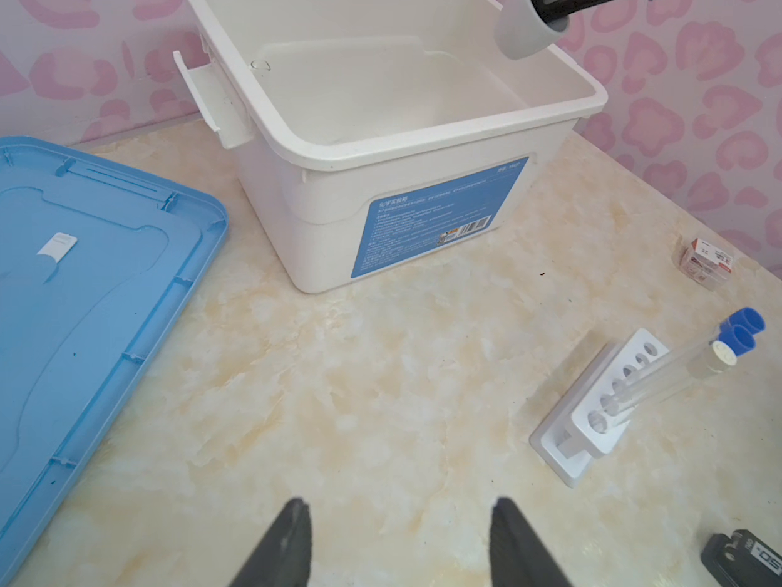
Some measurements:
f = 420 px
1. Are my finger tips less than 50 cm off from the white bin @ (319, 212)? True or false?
True
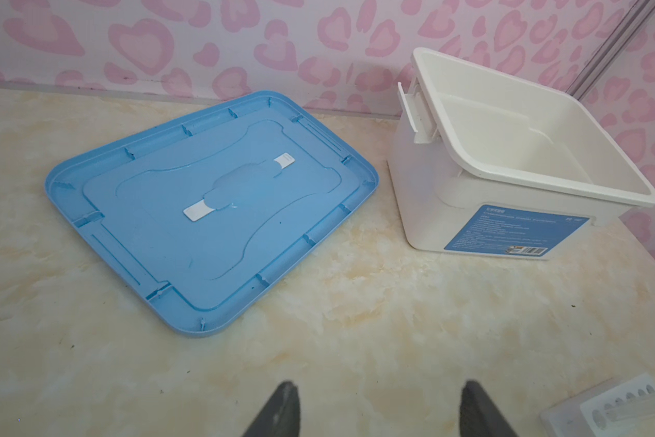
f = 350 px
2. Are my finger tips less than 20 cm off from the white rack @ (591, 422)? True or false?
False
